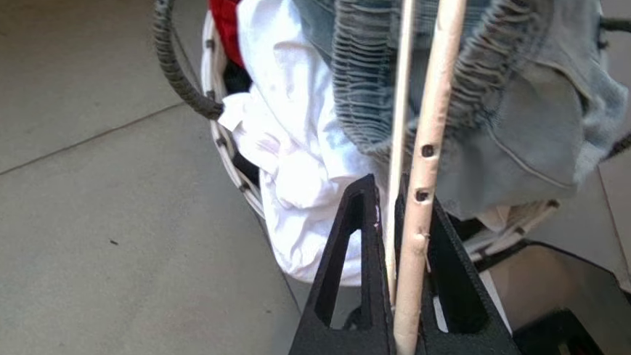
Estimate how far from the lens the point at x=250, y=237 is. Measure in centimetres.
Roughly 74.9 centimetres from the viewpoint.
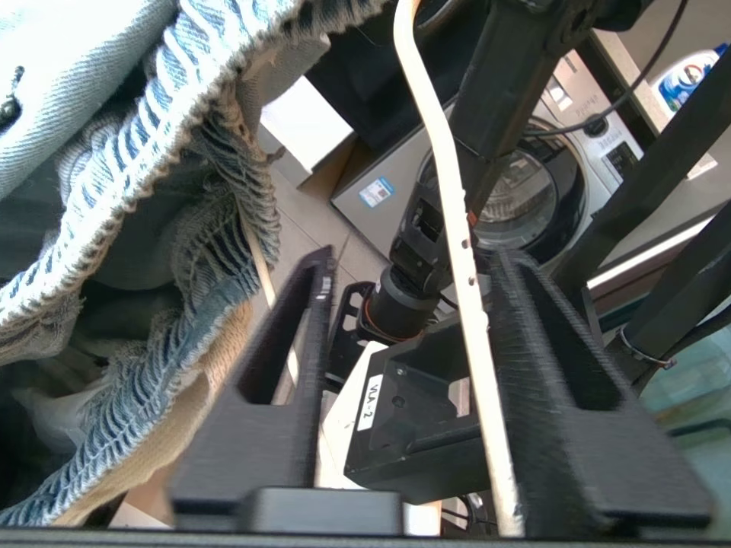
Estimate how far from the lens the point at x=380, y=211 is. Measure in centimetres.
Roughly 158.1 centimetres from the viewpoint.
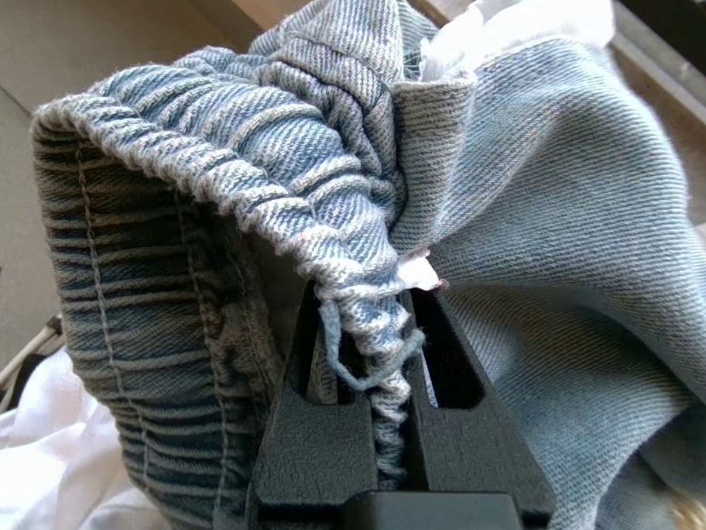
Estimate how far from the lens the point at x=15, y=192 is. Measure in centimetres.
Roughly 55.4 centimetres from the viewpoint.
